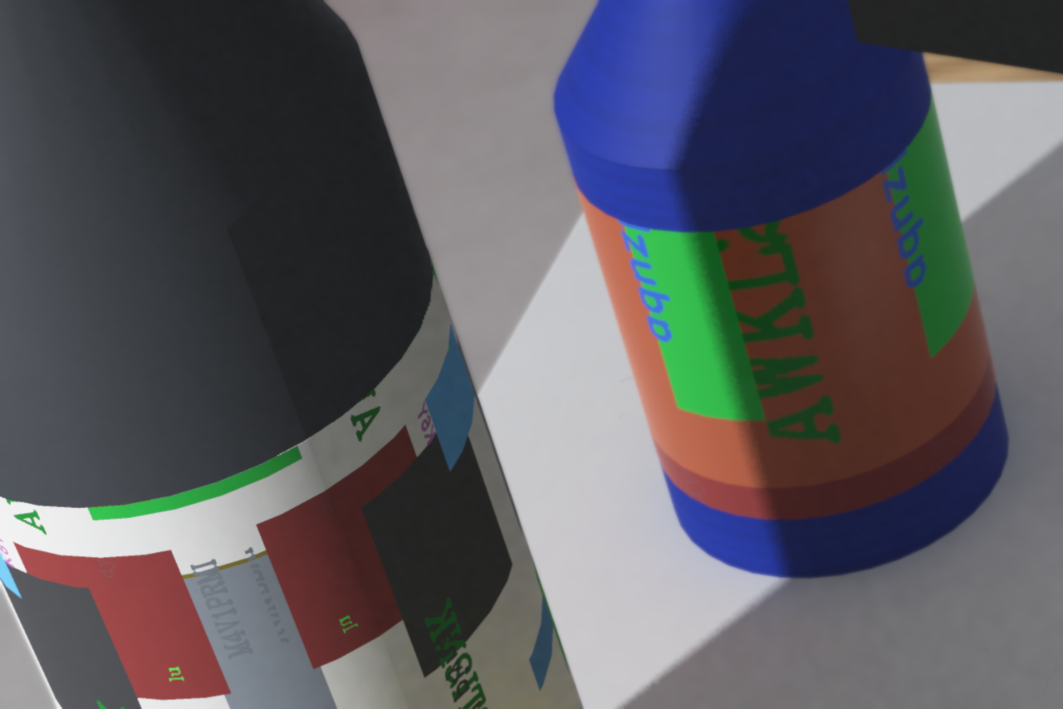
Depth estimate for the point at column 1028, row 483, please. In m, please. Leave out the unit.
=> 0.641
Which has more distance from the camera: the point at column 501, row 349 or the point at column 357, row 369?
=> point at column 501, row 349
Determine the distance from the point at column 545, row 407 to the point at column 917, row 333. In m, please. Leave out the unit.
=> 0.115
